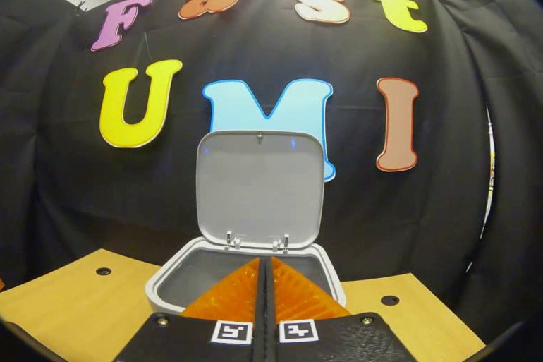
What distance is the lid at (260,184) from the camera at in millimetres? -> 320
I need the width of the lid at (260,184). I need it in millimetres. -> 189
